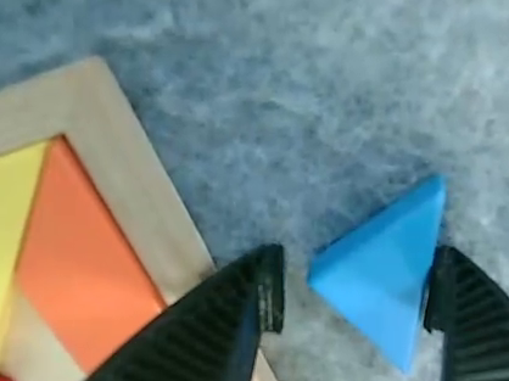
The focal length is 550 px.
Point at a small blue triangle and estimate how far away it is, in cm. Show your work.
Position in the image: (382, 258)
Edges: (316, 253), (427, 275)
Size in pixels = √((427 − 316)² + (275 − 253)²) = 113 px
True size ≈ 2.4 cm
Depth = focal length × true size ÷ size in pixels = 550 × 2.4 ÷ 113 = 11.7 cm
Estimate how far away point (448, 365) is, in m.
0.09
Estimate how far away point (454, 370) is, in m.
0.09
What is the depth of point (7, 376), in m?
0.13
